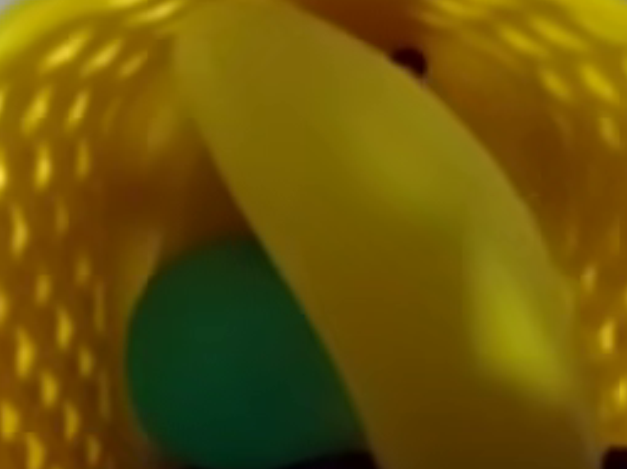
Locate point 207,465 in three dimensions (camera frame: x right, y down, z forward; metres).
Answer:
(-0.028, 0.057, 0.236)

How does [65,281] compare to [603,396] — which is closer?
[65,281]

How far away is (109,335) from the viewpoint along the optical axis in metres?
0.250

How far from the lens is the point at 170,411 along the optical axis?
0.232 m

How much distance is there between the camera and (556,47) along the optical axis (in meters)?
0.231

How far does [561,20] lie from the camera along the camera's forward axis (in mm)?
202

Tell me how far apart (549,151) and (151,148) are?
0.361 feet

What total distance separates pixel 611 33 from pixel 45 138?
12.4 cm

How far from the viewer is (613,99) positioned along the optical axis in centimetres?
23.1

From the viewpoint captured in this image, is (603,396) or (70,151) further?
(603,396)

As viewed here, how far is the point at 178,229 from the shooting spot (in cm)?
25.3

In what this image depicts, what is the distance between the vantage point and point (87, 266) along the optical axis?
236 millimetres

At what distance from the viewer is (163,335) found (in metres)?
0.231

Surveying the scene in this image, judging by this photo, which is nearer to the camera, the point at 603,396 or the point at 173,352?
the point at 173,352

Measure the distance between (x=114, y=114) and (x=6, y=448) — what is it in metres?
0.082

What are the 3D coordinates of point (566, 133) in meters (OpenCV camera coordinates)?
(0.069, -0.028, 0.256)

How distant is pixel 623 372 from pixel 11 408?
0.524ft

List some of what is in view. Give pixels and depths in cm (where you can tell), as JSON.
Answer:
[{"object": "long yellow toy banana", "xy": [411, 295]}, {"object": "rounded green toy fruit", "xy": [229, 374], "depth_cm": 22.7}]
